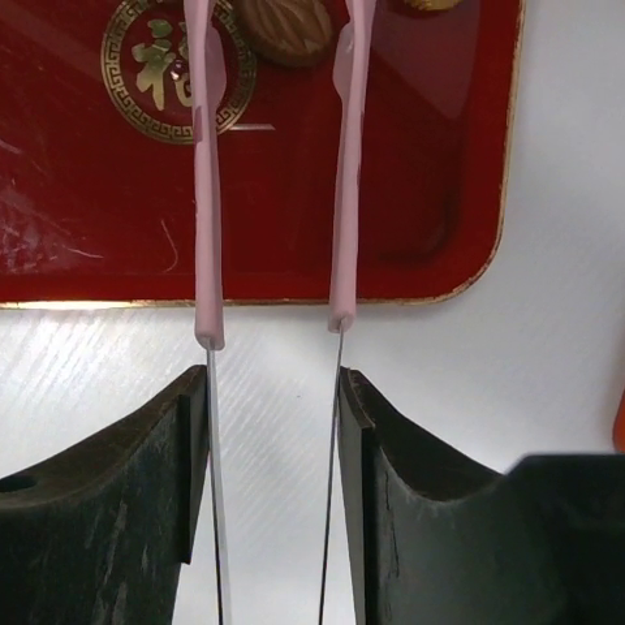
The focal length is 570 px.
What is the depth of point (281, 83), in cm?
20.9
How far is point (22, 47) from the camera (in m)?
0.197
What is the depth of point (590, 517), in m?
0.032
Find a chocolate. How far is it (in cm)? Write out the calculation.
Pixel: (284, 25)
Edge pixels: (244, 33), (333, 33)
Span in the image = 333 - 244 = 89 px
True span ≈ 3.2 cm
Depth = focal length × true span / span in the image = 570 × 3.2 / 89 = 20.5 cm
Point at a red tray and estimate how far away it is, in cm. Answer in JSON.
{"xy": [0, 168], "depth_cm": 20.7}
